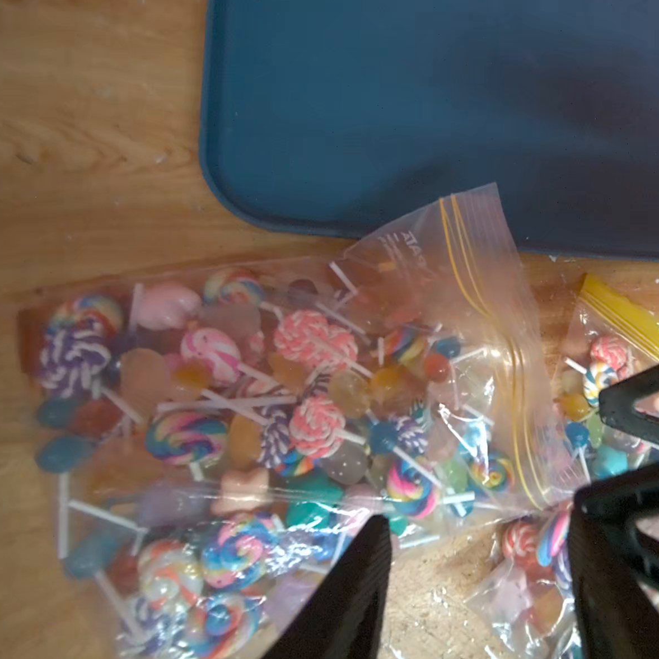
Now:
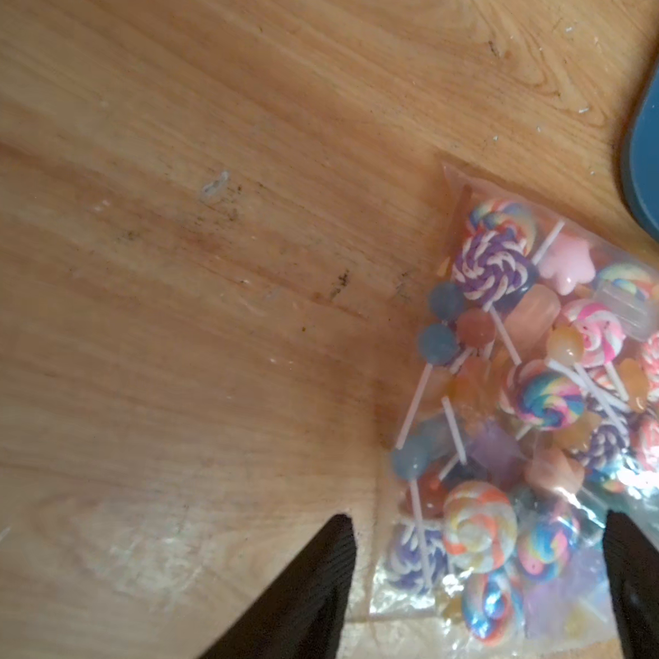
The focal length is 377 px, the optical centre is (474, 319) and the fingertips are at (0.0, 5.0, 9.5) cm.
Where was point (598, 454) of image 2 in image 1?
[273, 452]
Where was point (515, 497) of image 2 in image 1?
[197, 535]
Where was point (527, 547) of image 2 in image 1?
[206, 573]
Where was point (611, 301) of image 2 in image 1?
[227, 310]
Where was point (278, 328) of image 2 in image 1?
out of view
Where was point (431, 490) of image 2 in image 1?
[128, 569]
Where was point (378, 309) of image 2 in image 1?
[12, 450]
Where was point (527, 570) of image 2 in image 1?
[216, 587]
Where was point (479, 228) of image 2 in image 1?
[52, 336]
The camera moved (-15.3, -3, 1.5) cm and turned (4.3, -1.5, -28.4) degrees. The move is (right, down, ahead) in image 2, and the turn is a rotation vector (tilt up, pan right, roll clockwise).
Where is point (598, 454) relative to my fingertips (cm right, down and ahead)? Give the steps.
Match in image 1: (273, 452)
Lens distortion: small
With the camera's turn undone = (273, 452) rotated by (-4.3, 1.5, 28.4) degrees = (236, 370)
Disparity in x = 236 − 598 = -362 px
Pixels from centre = 236 − 474 = -238 px
Depth = (focal length × move right − pixels from centre × move ahead) / disparity = (377 × (-15.3) − (-238) × 1.5) / (-362) = (-5768.1 − (-357)) / (-362) = -5411.1 / (-362) = 14.9 cm
Right of the camera ≈ 4.9 cm
Down from the camera ≈ 5.0 cm
From the fingertips = (right, down, depth) − fingertips = (4.9, 5.0, 14.9) − (0.0, 5.0, 9.5) = (4.9, 0.0, 5.4) cm
Is that point where the fingertips would close? no
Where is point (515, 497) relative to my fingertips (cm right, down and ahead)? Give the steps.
Match in image 1: (197, 535)
Lens distortion: small
With the camera's turn undone = (197, 535) rotated by (-4.3, 1.5, 28.4) degrees = (127, 407)
Disparity in x = 127 − 515 = -388 px
Pixels from centre = 127 − 474 = -347 px
Depth = (focal length × move right − pixels from centre × move ahead) / disparity = (377 × (-15.3) − (-347) × 1.5) / (-388) = (-5768.1 − (-520.5)) / (-388) = -5247.6 / (-388) = 13.5 cm
Right of the camera ≈ 1.5 cm
Down from the camera ≈ 6.0 cm
From the fingertips = (right, down, depth) − fingertips = (1.5, 6.0, 13.5) − (0.0, 5.0, 9.5) = (1.5, 1.0, 4.0) cm
Is that point where the fingertips would close? no
